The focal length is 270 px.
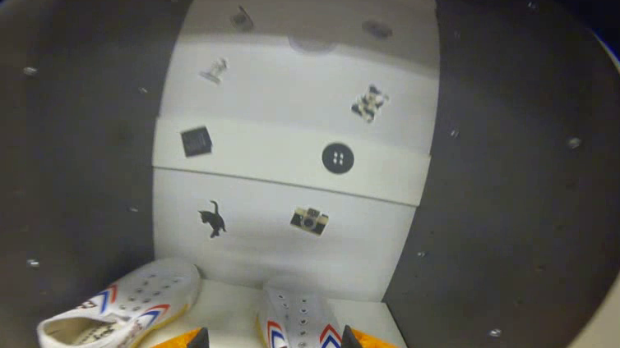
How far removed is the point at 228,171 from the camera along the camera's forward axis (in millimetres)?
315

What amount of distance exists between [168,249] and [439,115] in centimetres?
41.4

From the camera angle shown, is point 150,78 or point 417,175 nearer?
point 150,78

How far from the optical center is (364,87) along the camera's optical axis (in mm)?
317

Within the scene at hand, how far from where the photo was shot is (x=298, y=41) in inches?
12.09

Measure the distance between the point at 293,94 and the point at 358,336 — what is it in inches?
11.40

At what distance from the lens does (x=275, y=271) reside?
0.329 meters

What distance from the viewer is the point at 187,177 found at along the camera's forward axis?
31.2 centimetres

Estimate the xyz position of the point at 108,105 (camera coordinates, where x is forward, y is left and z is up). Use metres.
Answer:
(0.195, 0.182, 0.088)

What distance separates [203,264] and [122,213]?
0.140 metres

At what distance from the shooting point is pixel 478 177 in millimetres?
216

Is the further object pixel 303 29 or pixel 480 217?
pixel 303 29

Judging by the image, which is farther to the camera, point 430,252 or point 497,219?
point 430,252

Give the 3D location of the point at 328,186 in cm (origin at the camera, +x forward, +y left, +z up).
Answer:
(32.3, -2.2, -1.7)

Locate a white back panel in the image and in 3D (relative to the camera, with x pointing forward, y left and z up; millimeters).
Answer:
(277,250), at (326, 41, -111)

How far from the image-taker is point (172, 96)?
30.1 cm

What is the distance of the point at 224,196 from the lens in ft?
1.040

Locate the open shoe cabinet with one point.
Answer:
(38, 170)

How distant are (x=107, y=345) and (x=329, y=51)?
0.405 meters
